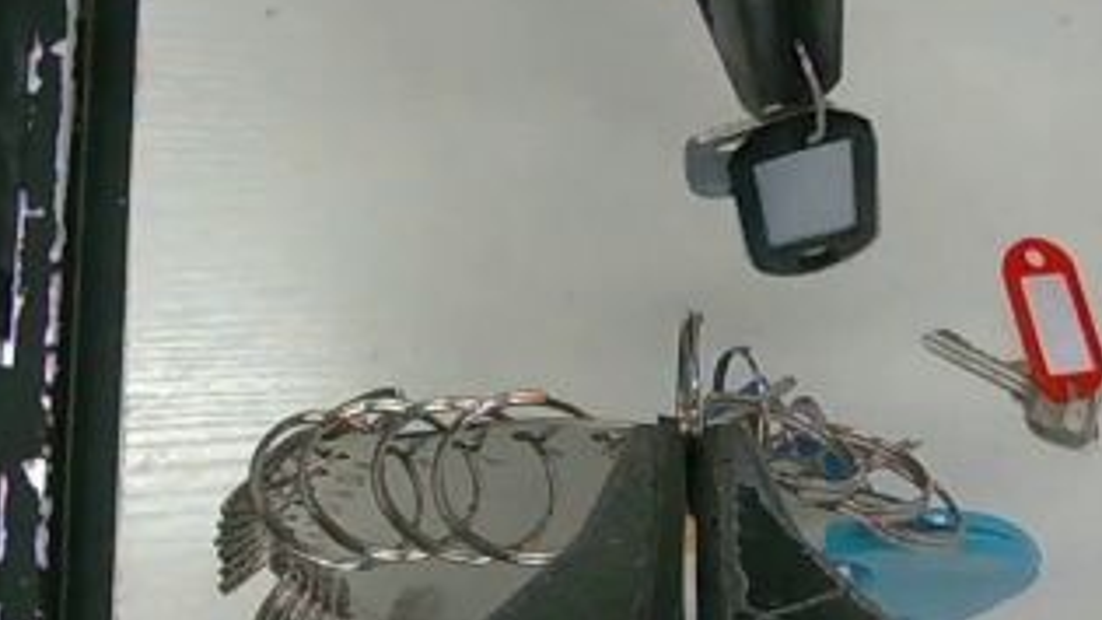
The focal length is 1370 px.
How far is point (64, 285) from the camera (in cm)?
32.0
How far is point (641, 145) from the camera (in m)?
0.371
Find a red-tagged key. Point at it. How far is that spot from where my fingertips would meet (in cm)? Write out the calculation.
Where the fingertips would meet: pixel (696, 450), depth: about 14.9 cm
Red-tagged key: pixel (1068, 362), depth: about 37.3 cm
Forward = object depth - fingertip depth = 37.3 - 14.9 = 22.4 cm
Right of the fingertips: about 9.9 cm
Down from the fingertips: about 0.1 cm
Distance = sqrt(forward^2 + right^2 + down^2) = sqrt(22.4^2 + 9.9^2 + 0.1^2) = 24.5 cm
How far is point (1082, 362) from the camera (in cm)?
37.4
